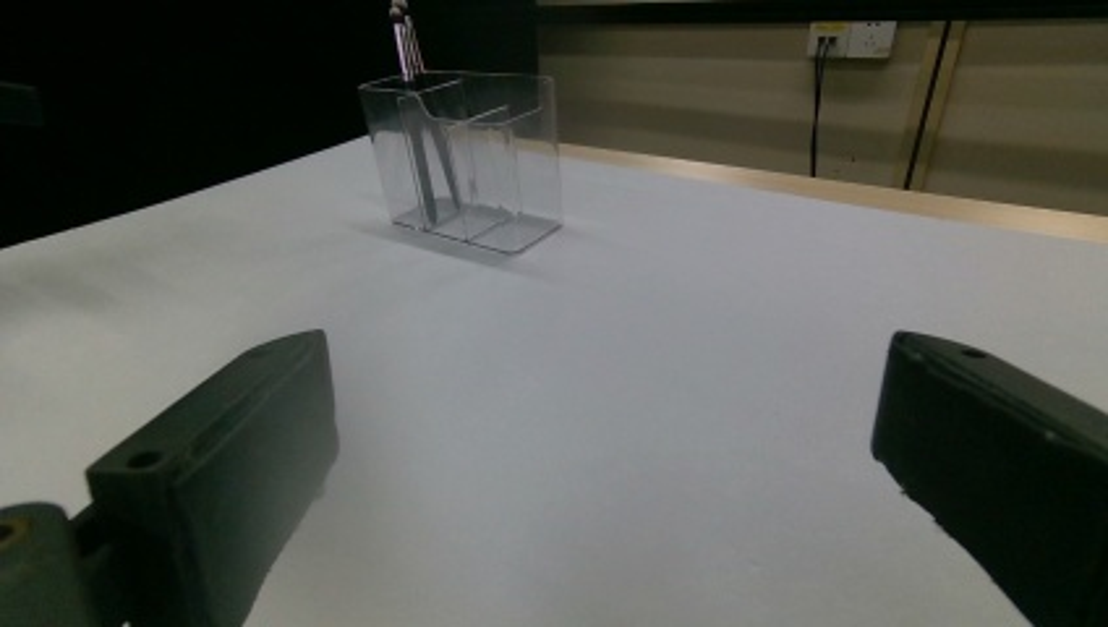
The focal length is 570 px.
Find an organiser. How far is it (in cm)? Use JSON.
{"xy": [463, 124], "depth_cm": 33.7}
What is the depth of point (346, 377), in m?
0.274
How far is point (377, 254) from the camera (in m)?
0.388
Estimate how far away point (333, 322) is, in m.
0.317
